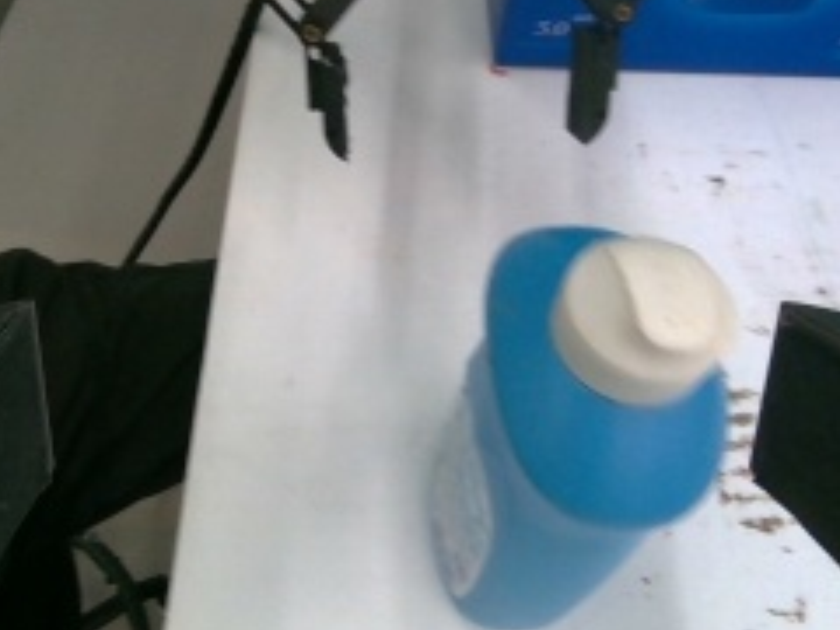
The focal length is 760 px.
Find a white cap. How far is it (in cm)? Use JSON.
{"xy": [645, 313], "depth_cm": 13.8}
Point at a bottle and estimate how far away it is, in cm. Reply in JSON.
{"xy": [582, 442], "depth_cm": 15.8}
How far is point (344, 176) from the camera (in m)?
0.408
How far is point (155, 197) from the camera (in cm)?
123.4
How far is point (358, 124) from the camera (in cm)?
42.8
